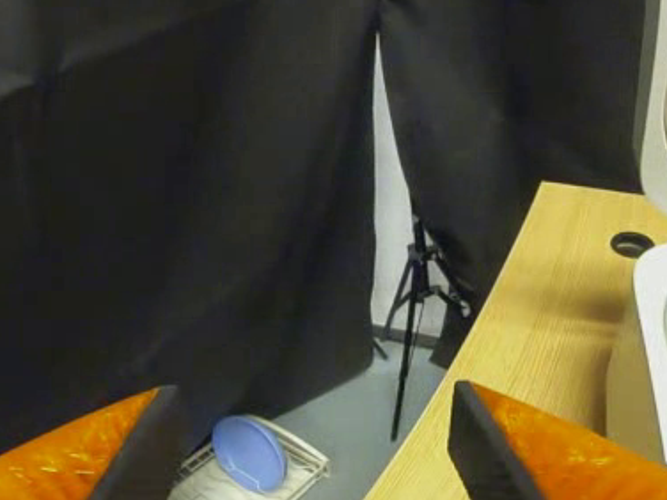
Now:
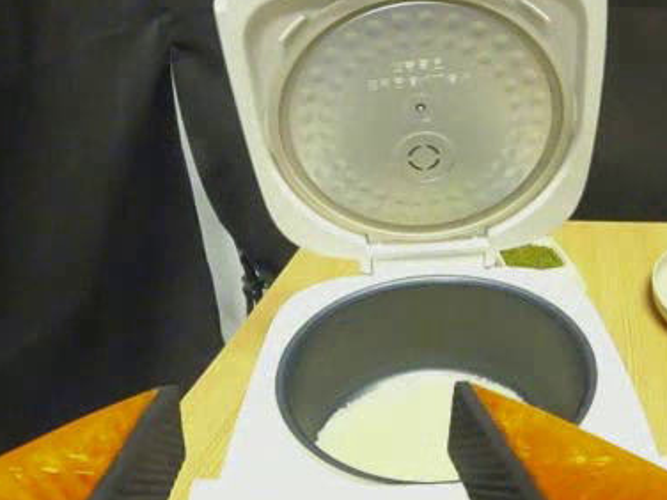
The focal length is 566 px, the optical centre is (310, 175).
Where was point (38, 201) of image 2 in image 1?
[247, 145]
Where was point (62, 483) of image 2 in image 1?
on the gripper
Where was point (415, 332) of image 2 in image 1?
out of view
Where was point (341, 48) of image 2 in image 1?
out of view
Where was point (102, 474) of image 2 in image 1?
on the gripper
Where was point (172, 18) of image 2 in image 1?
out of view
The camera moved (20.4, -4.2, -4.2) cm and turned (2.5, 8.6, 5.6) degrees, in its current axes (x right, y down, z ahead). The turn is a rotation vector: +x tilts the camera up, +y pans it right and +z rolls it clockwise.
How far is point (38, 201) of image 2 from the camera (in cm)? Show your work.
Same point in image 1: (247, 145)
Lens distortion: too large to triangulate
Depth by eye: about 76.4 cm
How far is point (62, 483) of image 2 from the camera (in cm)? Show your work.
Same point in image 1: it moves with the camera, so can't triangulate
Depth by eye: about 8.9 cm
